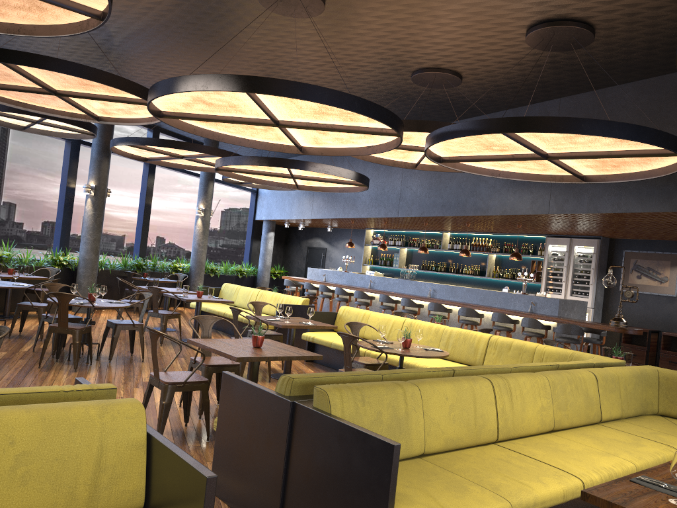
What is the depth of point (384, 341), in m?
6.700
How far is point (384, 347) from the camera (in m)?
6.226
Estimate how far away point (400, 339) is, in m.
6.154
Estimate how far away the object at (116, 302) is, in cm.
778.5
